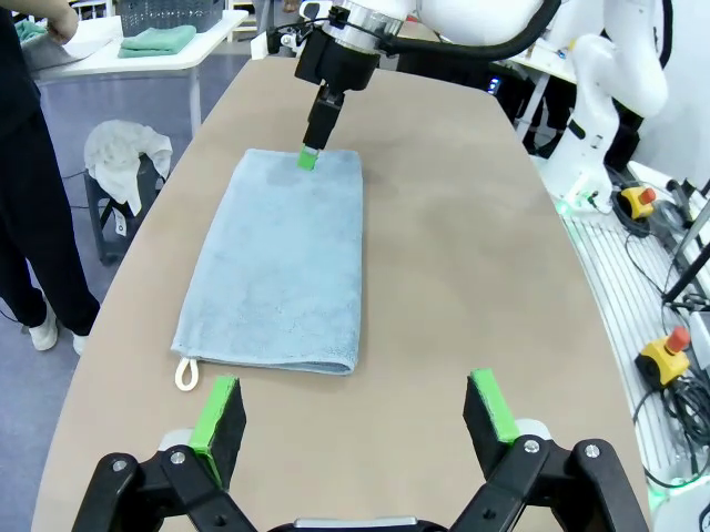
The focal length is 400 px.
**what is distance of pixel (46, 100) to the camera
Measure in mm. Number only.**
2268

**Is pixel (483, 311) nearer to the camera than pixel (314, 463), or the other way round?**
pixel (314, 463)

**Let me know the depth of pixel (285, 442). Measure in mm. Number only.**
316

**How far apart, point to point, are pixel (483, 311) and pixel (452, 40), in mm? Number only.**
311

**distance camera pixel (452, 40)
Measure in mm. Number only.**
388

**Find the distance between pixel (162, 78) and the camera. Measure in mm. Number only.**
2608

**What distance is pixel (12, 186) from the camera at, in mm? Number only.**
601

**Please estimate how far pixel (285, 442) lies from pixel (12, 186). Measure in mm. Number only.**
775

